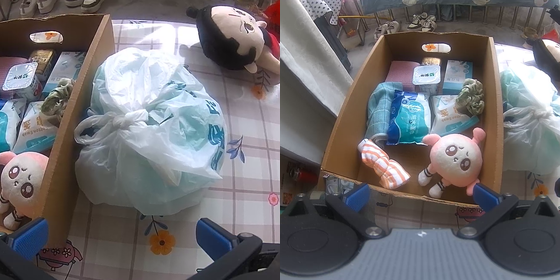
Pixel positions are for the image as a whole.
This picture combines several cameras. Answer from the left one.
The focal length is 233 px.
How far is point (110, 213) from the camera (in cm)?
33.2
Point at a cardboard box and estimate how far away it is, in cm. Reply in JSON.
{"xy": [81, 107], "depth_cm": 28.2}
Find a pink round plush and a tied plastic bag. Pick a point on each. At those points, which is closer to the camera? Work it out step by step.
Pink round plush: at (23, 179), depth: about 28.1 cm
Tied plastic bag: at (155, 132), depth: about 20.1 cm
Compare the depths: 20.1 < 28.1
Answer: tied plastic bag
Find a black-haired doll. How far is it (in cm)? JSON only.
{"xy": [236, 39], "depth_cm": 31.6}
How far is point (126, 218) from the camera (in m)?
0.327
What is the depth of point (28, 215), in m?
0.296
